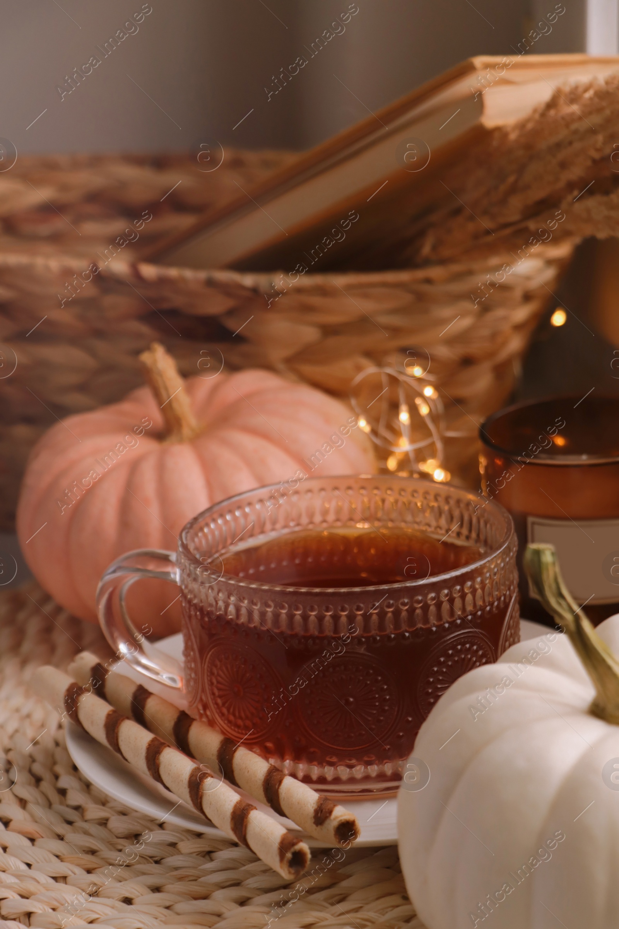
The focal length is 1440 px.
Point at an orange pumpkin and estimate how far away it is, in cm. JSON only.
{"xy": [168, 468], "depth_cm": 53.3}
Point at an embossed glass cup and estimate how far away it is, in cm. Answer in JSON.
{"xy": [321, 635], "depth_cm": 38.7}
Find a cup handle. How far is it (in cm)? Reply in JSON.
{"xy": [122, 621], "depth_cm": 45.0}
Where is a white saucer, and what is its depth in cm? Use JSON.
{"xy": [181, 813], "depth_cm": 39.7}
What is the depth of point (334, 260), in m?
0.612
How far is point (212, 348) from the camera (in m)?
0.608
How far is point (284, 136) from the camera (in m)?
0.733
